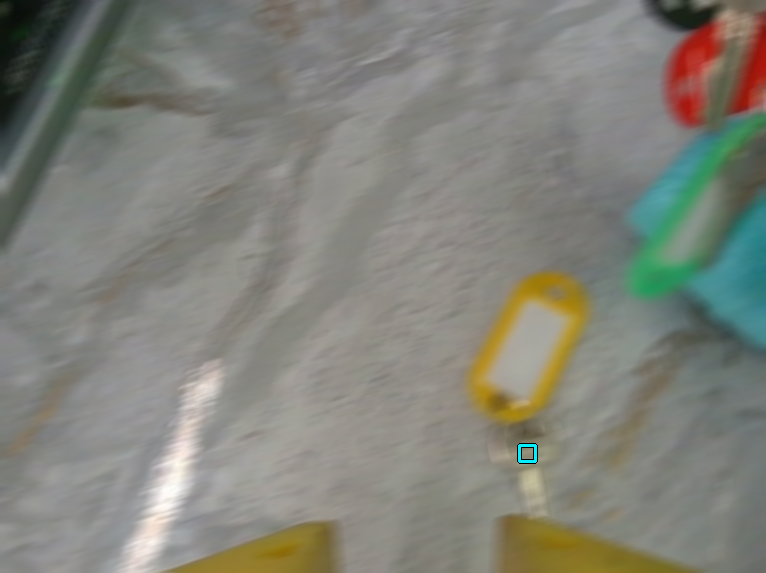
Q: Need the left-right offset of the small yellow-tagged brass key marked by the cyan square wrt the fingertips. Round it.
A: 3 centimeters right
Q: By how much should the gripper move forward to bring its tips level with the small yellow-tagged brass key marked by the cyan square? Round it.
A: approx. 5 centimeters
